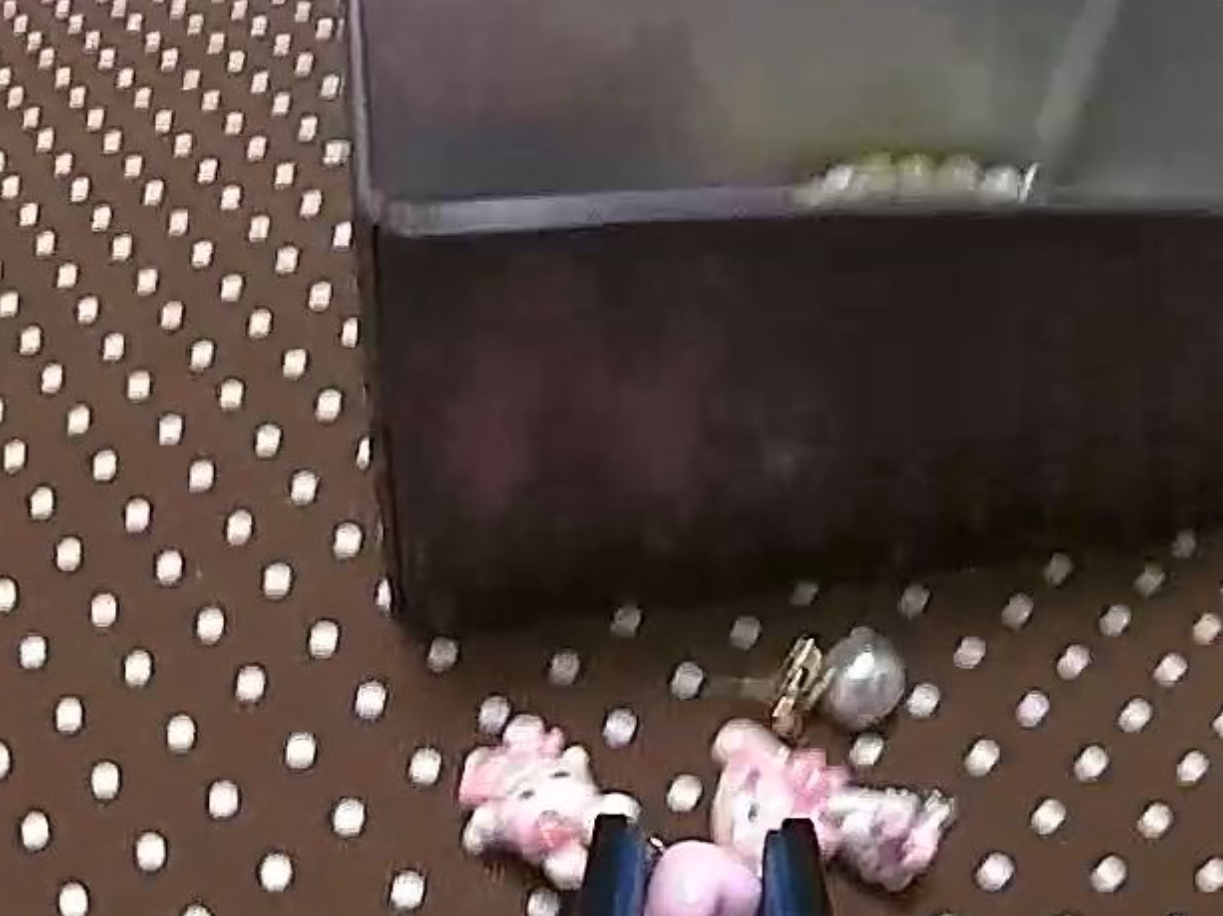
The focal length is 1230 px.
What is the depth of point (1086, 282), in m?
0.14
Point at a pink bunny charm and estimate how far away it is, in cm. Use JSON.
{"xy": [525, 791], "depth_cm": 14.3}
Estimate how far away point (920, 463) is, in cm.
16.0
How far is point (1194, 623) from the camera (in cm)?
18.2
